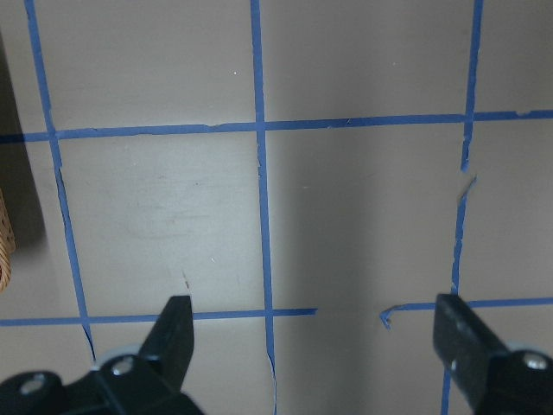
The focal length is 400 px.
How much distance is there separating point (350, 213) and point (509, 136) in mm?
203

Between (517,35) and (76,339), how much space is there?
643mm

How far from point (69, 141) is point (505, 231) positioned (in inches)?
20.81

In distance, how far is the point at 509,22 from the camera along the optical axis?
0.437m

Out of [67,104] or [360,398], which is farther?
[360,398]

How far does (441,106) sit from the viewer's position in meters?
0.455

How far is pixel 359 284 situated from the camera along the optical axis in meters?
0.503

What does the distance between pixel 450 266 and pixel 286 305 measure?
21.0 cm

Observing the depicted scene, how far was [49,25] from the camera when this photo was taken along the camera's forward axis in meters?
0.432

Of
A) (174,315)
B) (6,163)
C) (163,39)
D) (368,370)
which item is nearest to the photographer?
(174,315)

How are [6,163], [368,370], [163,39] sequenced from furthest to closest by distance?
[368,370], [6,163], [163,39]

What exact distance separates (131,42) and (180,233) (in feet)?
0.727

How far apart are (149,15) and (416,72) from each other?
11.71 inches

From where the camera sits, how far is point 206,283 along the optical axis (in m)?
0.504

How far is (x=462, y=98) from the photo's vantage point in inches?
17.82

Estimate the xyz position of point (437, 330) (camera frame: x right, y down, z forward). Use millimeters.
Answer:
(53, 41, 134)

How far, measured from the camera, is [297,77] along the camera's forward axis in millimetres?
447

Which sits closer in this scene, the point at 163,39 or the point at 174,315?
the point at 174,315

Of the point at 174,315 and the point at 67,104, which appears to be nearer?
the point at 174,315

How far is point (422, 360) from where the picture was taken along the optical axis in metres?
0.528

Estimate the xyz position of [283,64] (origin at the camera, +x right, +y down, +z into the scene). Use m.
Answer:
(0.006, -0.160, 0.444)

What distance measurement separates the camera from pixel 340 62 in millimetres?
444

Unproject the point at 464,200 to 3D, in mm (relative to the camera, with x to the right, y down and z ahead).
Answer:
(221, -11, 478)
